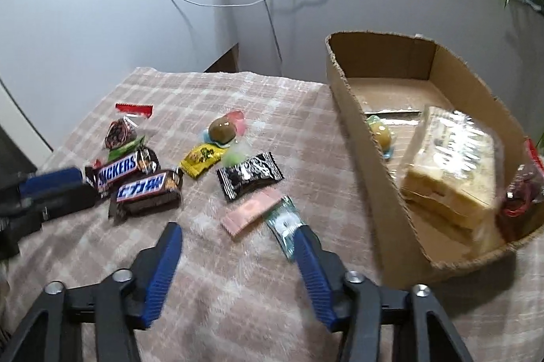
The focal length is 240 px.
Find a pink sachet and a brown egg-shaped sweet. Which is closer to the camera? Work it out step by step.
Pink sachet: at (252, 214), depth ≈ 17.8 cm
Brown egg-shaped sweet: at (222, 131), depth ≈ 23.2 cm
Comparison: 17.8 < 23.2
Closer to the camera: pink sachet
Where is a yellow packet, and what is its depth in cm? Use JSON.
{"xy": [201, 156], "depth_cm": 22.0}
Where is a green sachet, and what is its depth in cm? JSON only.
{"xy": [283, 226], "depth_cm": 16.8}
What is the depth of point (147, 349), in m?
0.125
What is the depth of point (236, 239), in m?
0.173
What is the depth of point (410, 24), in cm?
39.7
